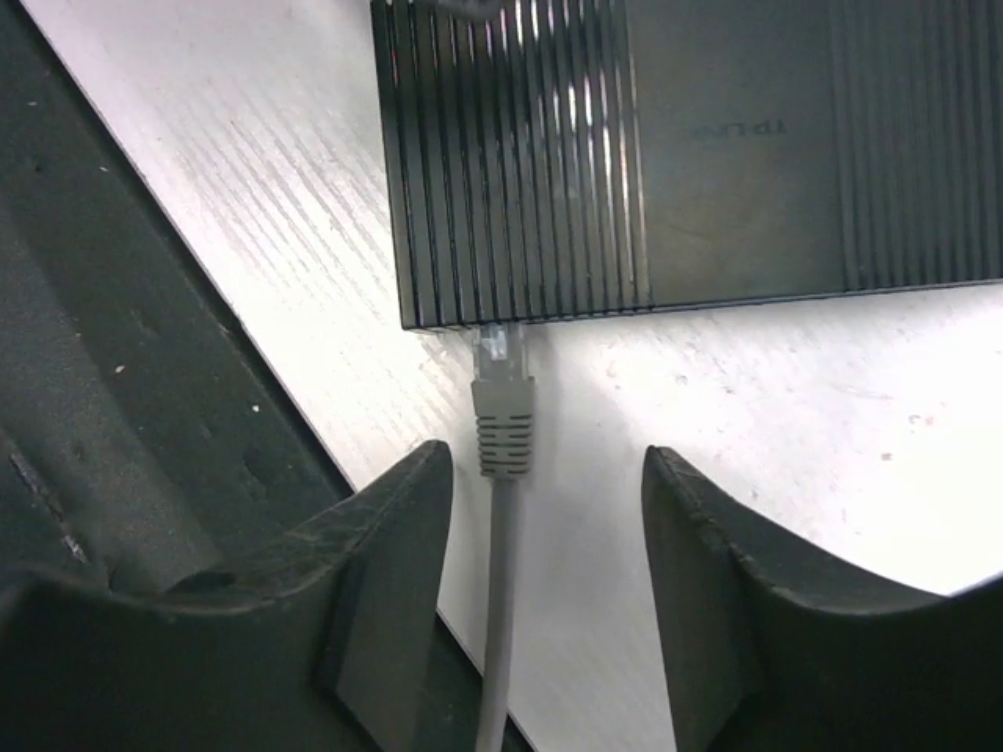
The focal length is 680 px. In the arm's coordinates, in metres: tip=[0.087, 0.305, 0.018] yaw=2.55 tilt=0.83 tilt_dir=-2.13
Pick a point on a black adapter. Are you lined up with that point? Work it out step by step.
Black adapter: at (659, 155)
Spot straight below the gripper: (547, 448)
Gap right in the image ≈ 0.023 m
Gap up in the image ≈ 0.061 m
Image right, in the arm's axes = (cos(yaw), sin(yaw)) = (cos(2.55), sin(2.55)) = (-0.830, 0.558)
Image up, in the arm's axes = (-sin(yaw), cos(yaw)) = (-0.558, -0.830)
Move = gap right · image right + gap up · image up = 0.023 · (-0.830, 0.558) + 0.061 · (-0.558, -0.830) = (-0.053, -0.038) m
Target = tip + move = (0.087, 0.305) + (-0.053, -0.038) = (0.034, 0.267) m
Length of the move = √((-0.053)² + (-0.038)²) = 0.065 m
Lined up (within 0.02 m)? 0.065 ≥ 0.02, so no
